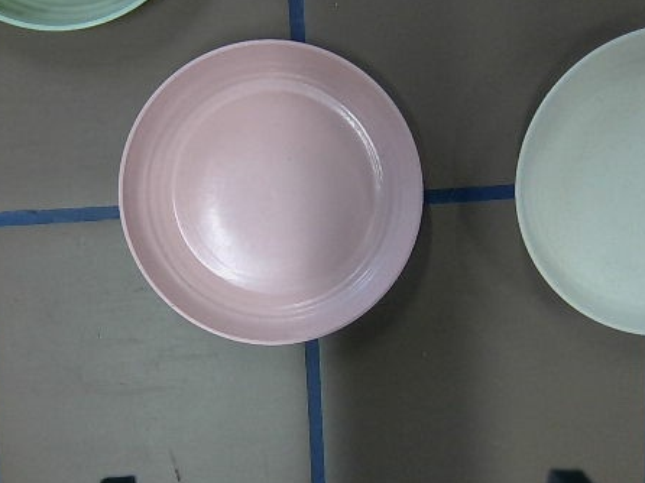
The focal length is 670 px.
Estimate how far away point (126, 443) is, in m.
0.496
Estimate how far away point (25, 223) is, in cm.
47.7
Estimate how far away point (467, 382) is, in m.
0.482
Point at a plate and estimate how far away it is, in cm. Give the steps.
Position in the image: (271, 191)
Edges: (119, 192), (421, 192)
Apparent size = 421 - 119 = 302 px
True size ~ 20.2 cm
Depth = focal length * true size / apparent size = 670 * 20.2 / 302 = 44.8 cm
